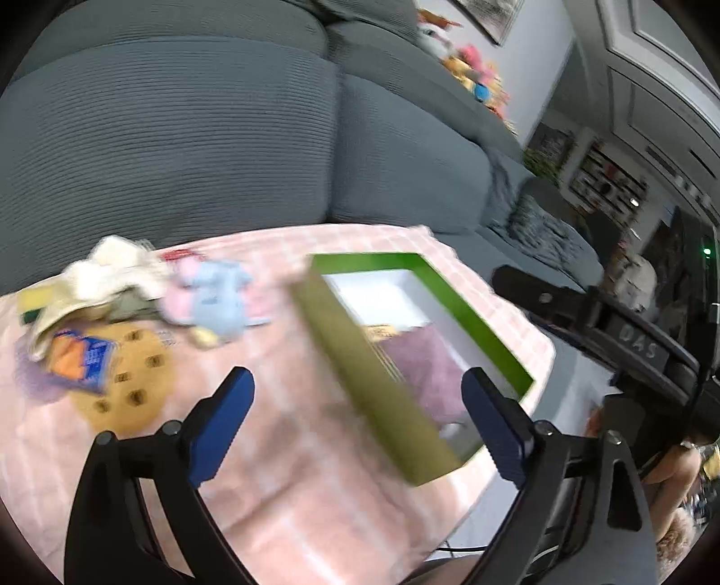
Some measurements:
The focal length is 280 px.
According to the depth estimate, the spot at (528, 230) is 100.7 cm from the camera.
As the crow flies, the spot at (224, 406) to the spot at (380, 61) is 73.7 cm.
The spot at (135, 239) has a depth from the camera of 27.9 cm.
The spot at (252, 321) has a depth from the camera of 28.3 cm.
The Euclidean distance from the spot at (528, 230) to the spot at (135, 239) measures 127.8 cm.
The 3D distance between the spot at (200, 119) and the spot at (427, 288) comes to 40.9 cm.
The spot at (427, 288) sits 41.2 cm from the camera.
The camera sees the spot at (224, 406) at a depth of 8.2 cm.
